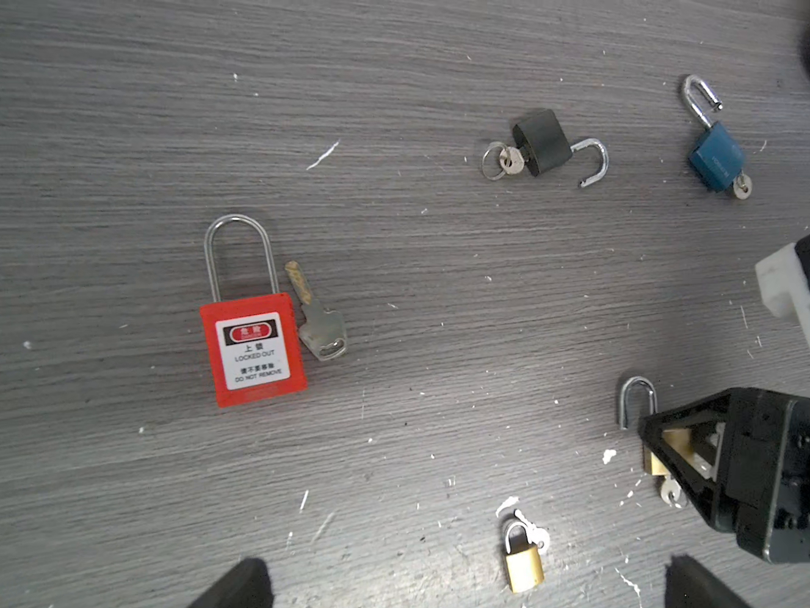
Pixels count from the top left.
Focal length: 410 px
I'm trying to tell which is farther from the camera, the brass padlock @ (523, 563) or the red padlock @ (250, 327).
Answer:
I think the brass padlock.
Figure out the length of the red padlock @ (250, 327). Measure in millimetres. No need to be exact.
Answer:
It's 94 mm long.
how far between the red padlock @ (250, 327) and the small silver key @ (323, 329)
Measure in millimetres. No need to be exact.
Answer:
Just about 37 mm.
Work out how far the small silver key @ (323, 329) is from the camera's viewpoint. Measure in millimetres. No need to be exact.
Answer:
It's about 219 mm away.
